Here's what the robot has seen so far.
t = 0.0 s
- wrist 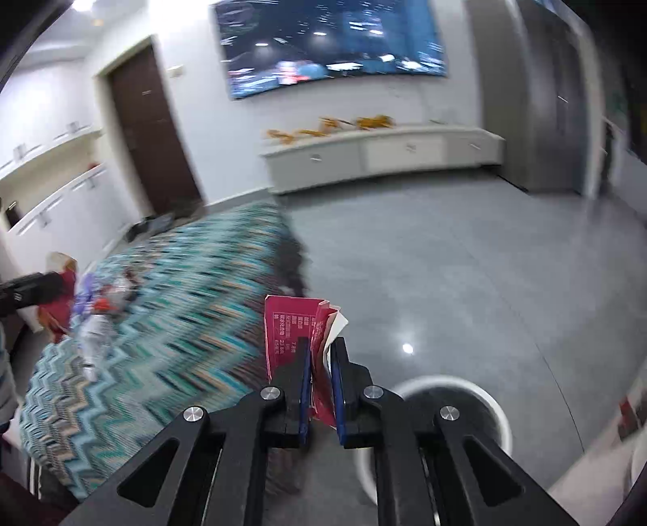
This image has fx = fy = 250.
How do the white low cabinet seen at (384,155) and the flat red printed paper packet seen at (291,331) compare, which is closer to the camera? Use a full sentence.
In the depth comparison of the white low cabinet seen at (384,155) and the flat red printed paper packet seen at (291,331), the closer one is the flat red printed paper packet.

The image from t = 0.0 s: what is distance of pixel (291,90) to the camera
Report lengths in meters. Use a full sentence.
The depth of pixel (291,90) is 1.33 m.

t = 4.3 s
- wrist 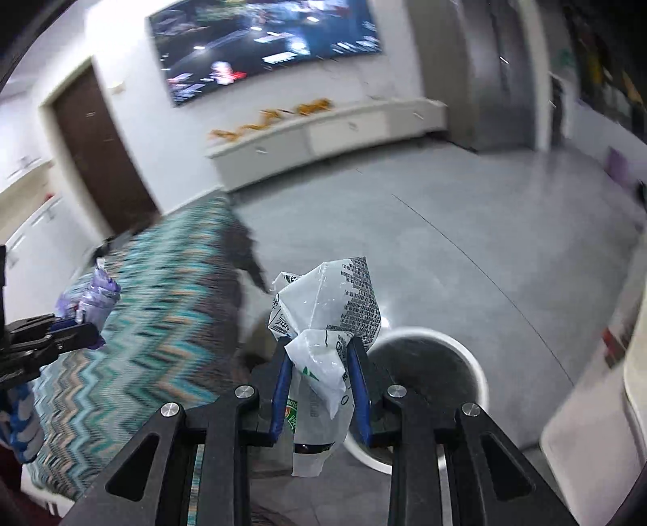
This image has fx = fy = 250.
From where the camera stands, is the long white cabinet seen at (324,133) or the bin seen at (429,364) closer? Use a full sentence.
Measured from the camera, the closer of the long white cabinet seen at (324,133) and the bin seen at (429,364) is the bin.

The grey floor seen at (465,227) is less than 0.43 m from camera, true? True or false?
false

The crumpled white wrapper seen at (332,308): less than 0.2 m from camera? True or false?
true

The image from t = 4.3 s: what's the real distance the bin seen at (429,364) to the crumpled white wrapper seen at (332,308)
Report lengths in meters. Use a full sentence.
The distance separating the bin seen at (429,364) and the crumpled white wrapper seen at (332,308) is roughly 0.42 m.

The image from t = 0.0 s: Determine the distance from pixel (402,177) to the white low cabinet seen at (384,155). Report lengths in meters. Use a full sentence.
Measured in 3D, the distance from pixel (402,177) to the white low cabinet seen at (384,155) is 0.35 m.

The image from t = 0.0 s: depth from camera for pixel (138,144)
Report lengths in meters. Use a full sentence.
From the lens, pixel (138,144) is about 1.80 m away.

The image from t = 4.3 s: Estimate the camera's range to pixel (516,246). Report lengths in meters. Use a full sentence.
From where the picture was taken, pixel (516,246) is about 0.83 m away.

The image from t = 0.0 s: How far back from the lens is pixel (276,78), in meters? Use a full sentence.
Pixel (276,78) sits 1.21 m from the camera.

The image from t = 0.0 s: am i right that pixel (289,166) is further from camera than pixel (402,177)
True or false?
false

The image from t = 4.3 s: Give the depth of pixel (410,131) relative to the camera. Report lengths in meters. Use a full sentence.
The distance from the camera to pixel (410,131) is 1.58 m.

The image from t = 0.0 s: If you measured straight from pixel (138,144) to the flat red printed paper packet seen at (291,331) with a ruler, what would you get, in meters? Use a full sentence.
The straight-line distance between pixel (138,144) and the flat red printed paper packet seen at (291,331) is 2.95 m.

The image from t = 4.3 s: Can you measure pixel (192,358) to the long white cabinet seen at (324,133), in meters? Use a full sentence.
In the real scene, pixel (192,358) and the long white cabinet seen at (324,133) are separated by 1.63 m, point to point.

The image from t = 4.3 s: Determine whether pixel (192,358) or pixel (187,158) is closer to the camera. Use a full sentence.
Of the two, pixel (192,358) and pixel (187,158), the one nearest the camera is pixel (192,358).

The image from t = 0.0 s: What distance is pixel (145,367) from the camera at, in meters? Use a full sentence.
The estimated depth of pixel (145,367) from the camera is 0.24 m.

